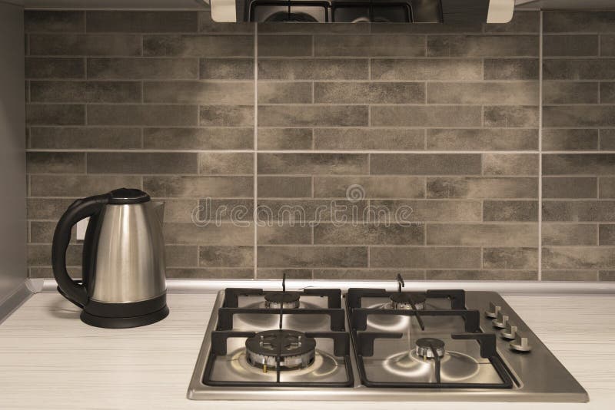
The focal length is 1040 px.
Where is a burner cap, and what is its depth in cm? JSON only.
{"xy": [282, 345], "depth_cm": 158.6}
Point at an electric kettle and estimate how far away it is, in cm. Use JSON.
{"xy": [114, 259], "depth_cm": 173.1}
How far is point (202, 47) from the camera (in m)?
1.965
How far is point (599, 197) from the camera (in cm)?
198.3
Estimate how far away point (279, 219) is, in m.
2.003
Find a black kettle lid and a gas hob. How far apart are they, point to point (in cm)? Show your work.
Black kettle lid: pixel (127, 196), depth: about 174.8 cm
Gas hob: pixel (375, 348), depth: about 165.9 cm
Offset in the image plane: about 47.8 cm
Depth offset = 174.8 - 165.9 = 8.9 cm
Total distance = sqrt(offset in the image plane^2 + depth offset^2) = sqrt(47.8^2 + 8.9^2) = 48.6 cm
